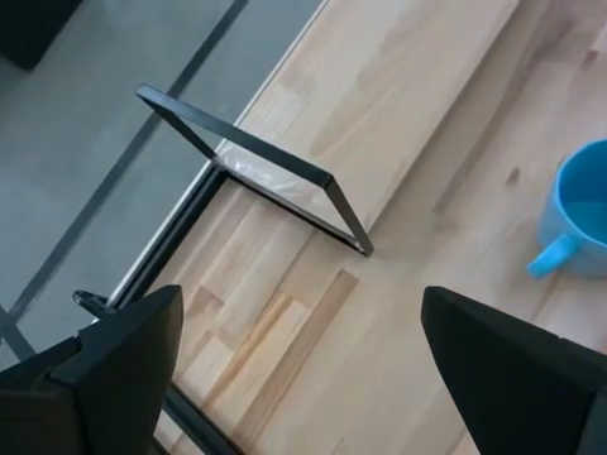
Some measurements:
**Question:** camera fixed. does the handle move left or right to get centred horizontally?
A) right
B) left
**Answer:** B) left

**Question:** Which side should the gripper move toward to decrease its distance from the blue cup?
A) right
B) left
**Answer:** A) right

